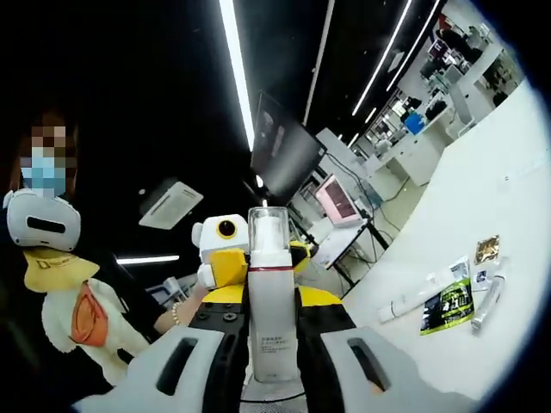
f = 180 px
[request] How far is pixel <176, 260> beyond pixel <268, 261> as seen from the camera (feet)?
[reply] 14.8
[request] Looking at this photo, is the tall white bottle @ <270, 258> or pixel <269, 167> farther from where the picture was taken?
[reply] pixel <269, 167>
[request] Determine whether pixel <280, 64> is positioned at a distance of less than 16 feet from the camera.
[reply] yes
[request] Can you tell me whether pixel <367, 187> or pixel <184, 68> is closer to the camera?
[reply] pixel <184, 68>
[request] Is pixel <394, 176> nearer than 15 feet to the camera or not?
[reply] yes
